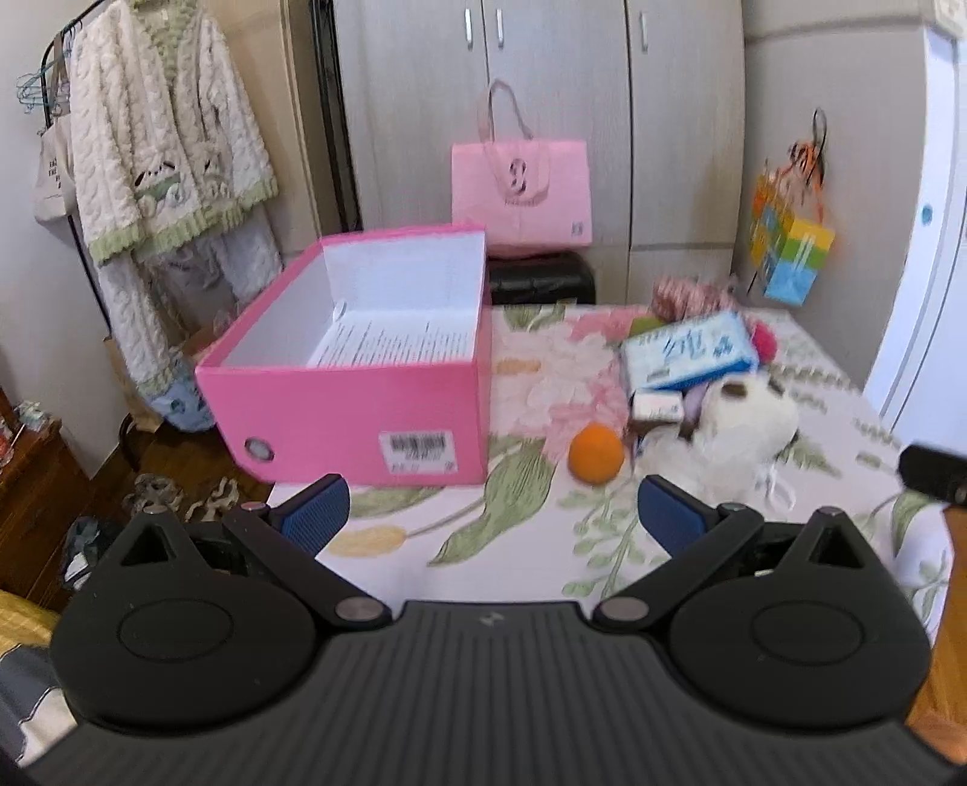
Question: What distance is the orange ball from the camera at?
Answer: approximately 12 in

Question: Which is nearer in depth, the pink tote bag or the floral table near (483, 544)?
Answer: the floral table

Question: How far from the camera would you say the fluffy cardigan is?
Answer: approximately 26 in

Question: From where this photo was taken, how far away is the blue tissue pack?
Answer: approximately 15 in

Question: Is the orange ball's width under 2.6 in?
Answer: yes

Question: What's the camera depth reading for the white plush toy?
Answer: approximately 11 in

